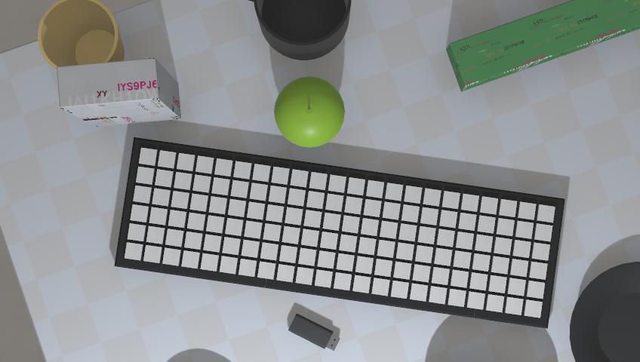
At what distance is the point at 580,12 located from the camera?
1199 millimetres

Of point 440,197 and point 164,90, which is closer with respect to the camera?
point 164,90

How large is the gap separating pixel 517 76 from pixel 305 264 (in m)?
0.286

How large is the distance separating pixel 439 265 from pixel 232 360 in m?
0.227

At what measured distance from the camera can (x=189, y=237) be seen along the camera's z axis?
1.212m

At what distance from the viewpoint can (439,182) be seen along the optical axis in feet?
3.993

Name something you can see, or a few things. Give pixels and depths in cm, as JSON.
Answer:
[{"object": "cup", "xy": [79, 34], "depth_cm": 122.7}, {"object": "plug", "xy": [313, 332], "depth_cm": 121.5}]

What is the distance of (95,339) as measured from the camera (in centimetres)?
122.4

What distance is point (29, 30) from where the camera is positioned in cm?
198.7

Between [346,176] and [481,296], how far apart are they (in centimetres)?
17.8

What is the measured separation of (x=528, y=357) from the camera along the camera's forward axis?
4.010ft

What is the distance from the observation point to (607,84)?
1.236 m

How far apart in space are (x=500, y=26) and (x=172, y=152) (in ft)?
1.136

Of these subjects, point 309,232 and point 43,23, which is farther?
point 309,232

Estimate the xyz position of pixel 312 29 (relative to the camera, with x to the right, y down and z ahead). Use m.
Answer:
(-0.008, -0.153, 1.235)

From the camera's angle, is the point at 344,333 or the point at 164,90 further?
the point at 344,333

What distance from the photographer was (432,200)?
3.981 feet

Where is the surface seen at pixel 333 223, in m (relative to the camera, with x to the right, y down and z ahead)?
(0.014, 0.042, 1.212)
